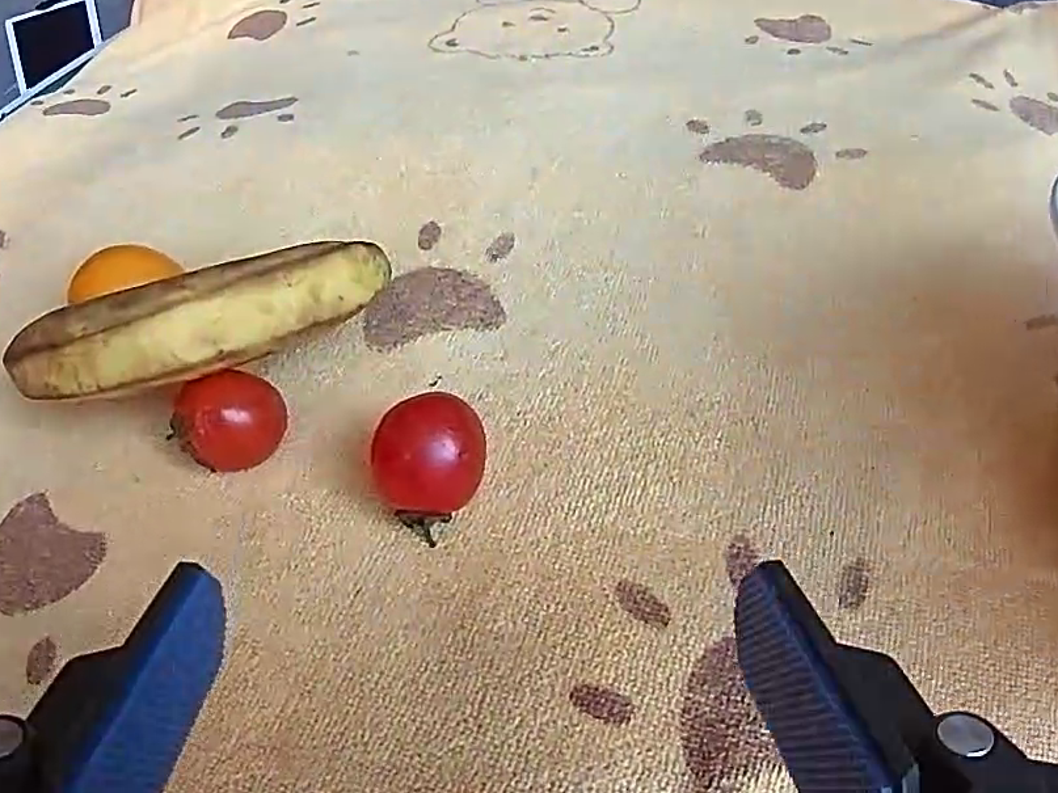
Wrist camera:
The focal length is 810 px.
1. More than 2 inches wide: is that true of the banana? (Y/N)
N
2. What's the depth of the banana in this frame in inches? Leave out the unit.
7.5
